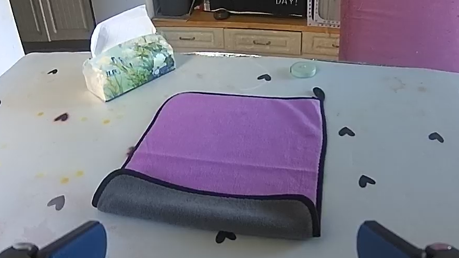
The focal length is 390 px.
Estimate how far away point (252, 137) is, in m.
0.614
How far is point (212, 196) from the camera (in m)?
0.508
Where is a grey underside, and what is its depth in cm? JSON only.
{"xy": [126, 195], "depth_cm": 49.8}
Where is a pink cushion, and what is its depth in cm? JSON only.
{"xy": [404, 14], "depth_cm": 180.6}
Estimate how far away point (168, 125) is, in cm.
65.1
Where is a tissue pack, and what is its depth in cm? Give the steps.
Position in the image: (135, 61)
Edge pixels: (87, 84), (169, 45)
Size in pixels = √((169 − 87)² + (84 − 45)²) = 91 px
Real size ≈ 18.6 cm
Depth = focal length × real size ÷ size in pixels = 390 × 18.6 ÷ 91 = 79.7 cm
